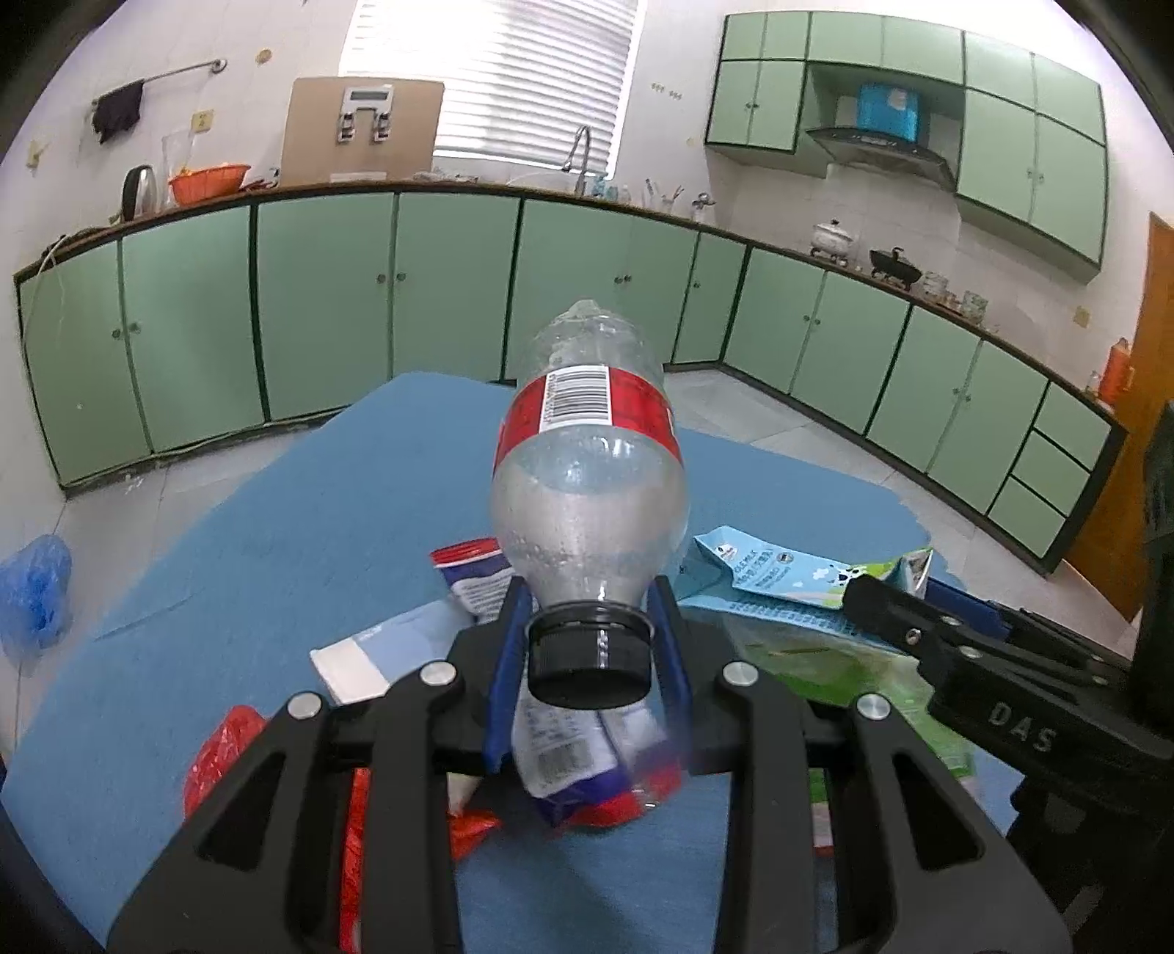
So how far away from us is the red bag at 242,723 in this picture? Report lengths in millimetres. Leave out the unit.
93

100 mm of clearance, enough for the plastic bottle at 588,498?
yep

